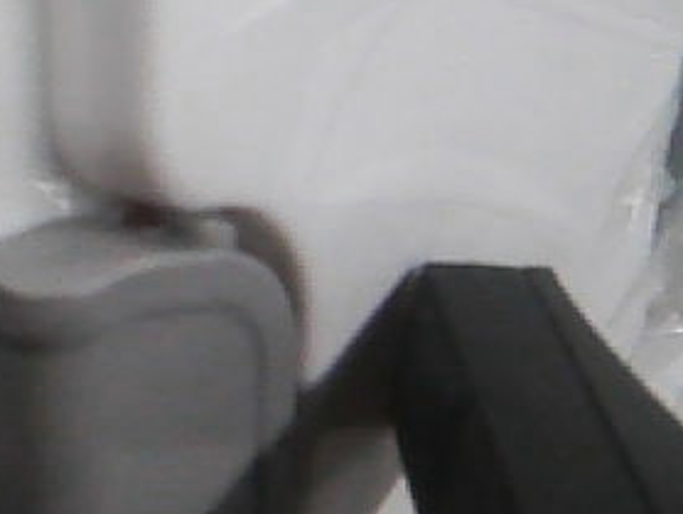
Operator: Judging from the image, how far is the spot at (259,264) from the spot at (187,443)?
[A] 1.5 centimeters
[B] 5.6 centimeters
[C] 2.9 centimeters
Robot: [A]
Operator: Judging from the image, how far is the spot at (502,143) from the spot at (25,269)?
[A] 3.1 centimeters
[B] 1.7 centimeters
[C] 5.8 centimeters
[D] 10.8 centimeters
Robot: [C]
Operator: Judging from the image, how far is the spot at (251,352) from the spot at (30,82)?
Robot: 2.9 centimeters
Operator: does the spot at (259,264) sit further than 7 centimeters away from the lens
[A] No
[B] Yes
Robot: [B]
Operator: How far is the spot at (30,82) from where the picture was taken?
[A] 16.8 centimeters
[B] 30.9 centimeters
[C] 9.1 centimeters
[D] 57.0 centimeters
Robot: [C]
Operator: How far into the scene is the spot at (70,15), counting from the camera?
[A] 5.9 centimeters
[B] 20.0 centimeters
[C] 8.8 centimeters
[D] 13.3 centimeters
Robot: [C]
